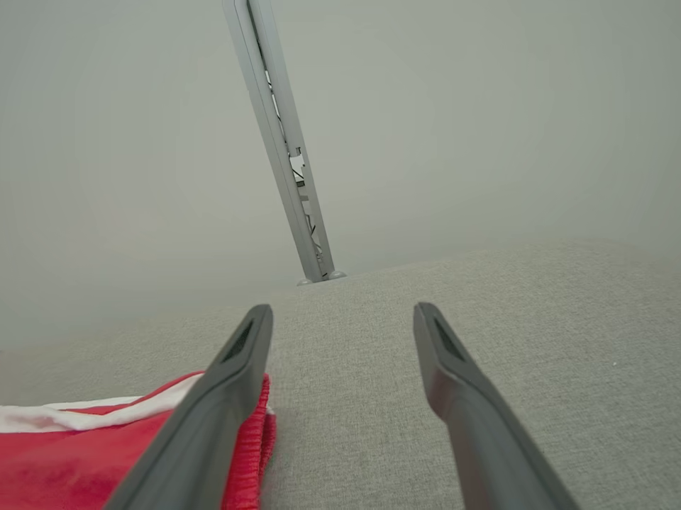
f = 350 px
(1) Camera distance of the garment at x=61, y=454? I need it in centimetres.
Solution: Approx. 21.3 cm
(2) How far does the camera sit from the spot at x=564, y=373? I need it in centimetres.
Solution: Approx. 23.1 cm
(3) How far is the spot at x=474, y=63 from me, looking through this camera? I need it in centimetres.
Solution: Approx. 56.9 cm
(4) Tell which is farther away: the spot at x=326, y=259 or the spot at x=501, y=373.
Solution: The spot at x=326, y=259
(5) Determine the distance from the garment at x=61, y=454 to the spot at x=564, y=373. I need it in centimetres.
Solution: Approx. 33.0 cm
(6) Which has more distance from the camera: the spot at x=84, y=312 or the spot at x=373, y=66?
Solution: The spot at x=84, y=312
